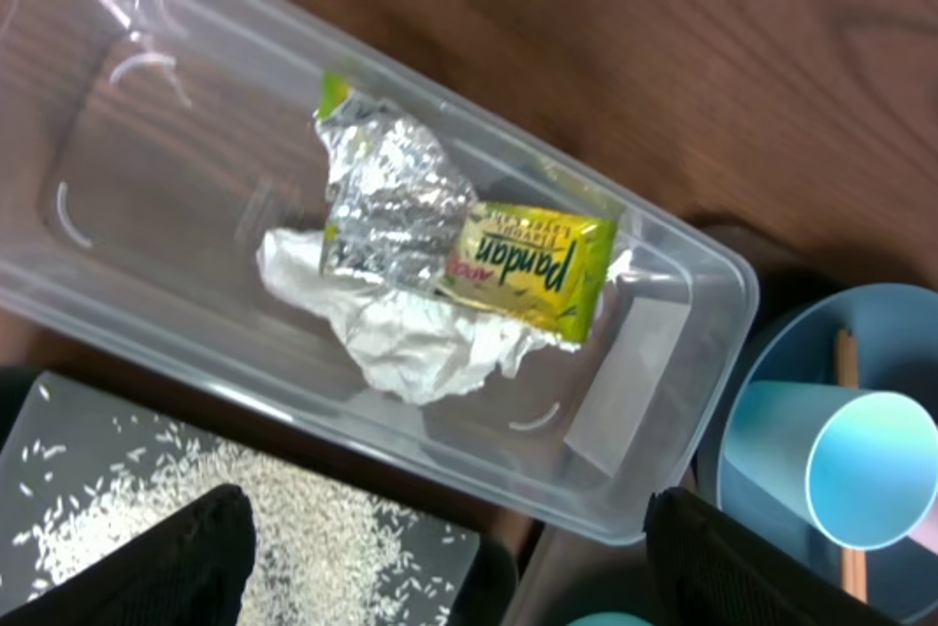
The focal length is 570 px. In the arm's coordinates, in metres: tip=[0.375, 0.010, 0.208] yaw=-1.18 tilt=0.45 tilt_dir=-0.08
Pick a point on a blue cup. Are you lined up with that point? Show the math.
Blue cup: at (868, 466)
Going straight down, the gripper lands at: (362, 360)
Error right in the picture ≈ 0.258 m
Error up in the picture ≈ -0.054 m
Picture right, in the arm's axes = (cos(yaw), sin(yaw)) = (cos(-1.18), sin(-1.18)) = (0.381, -0.925)
Picture up, in the arm's axes = (-sin(yaw), cos(yaw)) = (0.925, 0.381)
Move = error right × picture right + error up × picture up = 0.258 × (0.381, -0.925) + (-0.054) × (0.925, 0.381) = (0.048, -0.259) m
Target = tip + move = (0.375, 0.010) + (0.048, -0.259) = (0.423, -0.249) m
Distance to move = √(0.048² + (-0.259)²) = 0.263 m
Lined up (within 0.02 m)? 0.263 ≥ 0.02, so no
